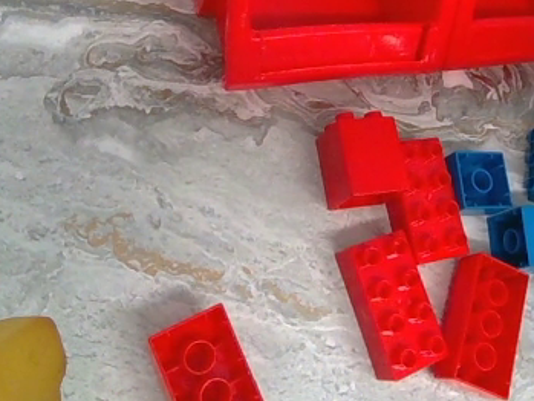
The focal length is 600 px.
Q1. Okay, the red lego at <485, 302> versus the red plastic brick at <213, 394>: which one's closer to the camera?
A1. the red plastic brick

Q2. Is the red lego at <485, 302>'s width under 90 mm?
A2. yes

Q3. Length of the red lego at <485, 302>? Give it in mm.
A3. 62 mm

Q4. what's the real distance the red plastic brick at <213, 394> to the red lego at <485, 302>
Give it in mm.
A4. 138 mm

